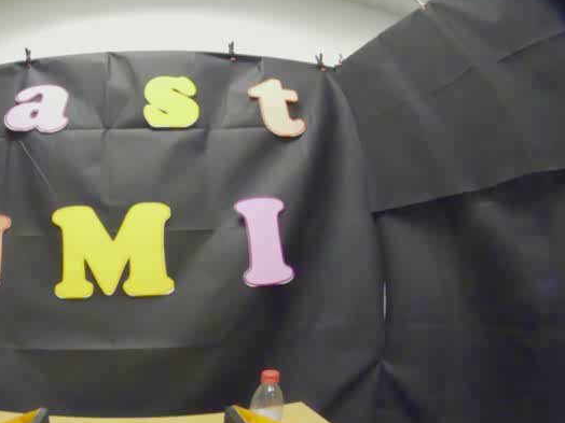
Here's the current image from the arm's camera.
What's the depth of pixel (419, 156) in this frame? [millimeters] Approximately 1070 mm.
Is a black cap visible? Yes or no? No.
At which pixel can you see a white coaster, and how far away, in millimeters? There isn't a white coaster in this view.
